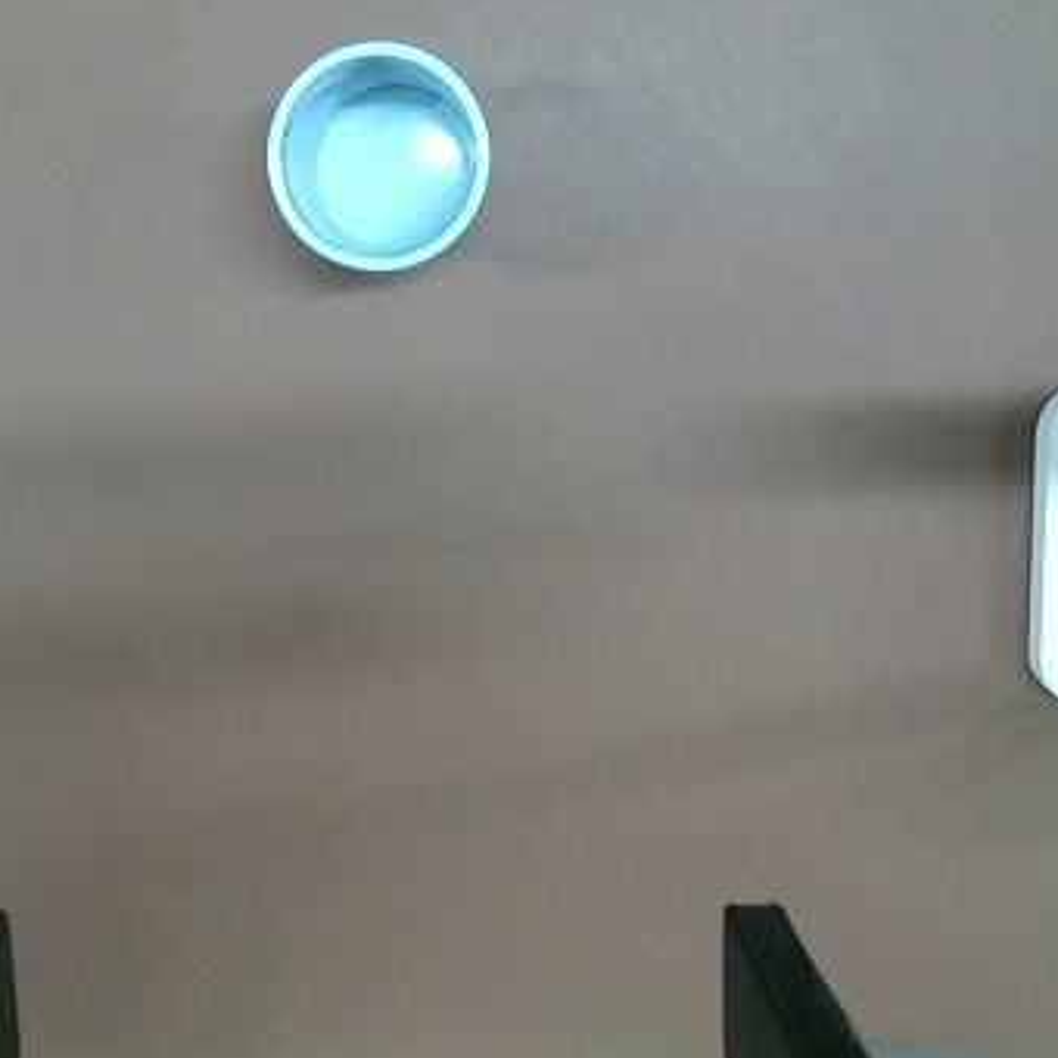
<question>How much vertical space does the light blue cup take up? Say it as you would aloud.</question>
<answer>eight centimetres</answer>
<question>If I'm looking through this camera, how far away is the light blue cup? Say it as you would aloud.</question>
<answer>fifty-seven centimetres</answer>
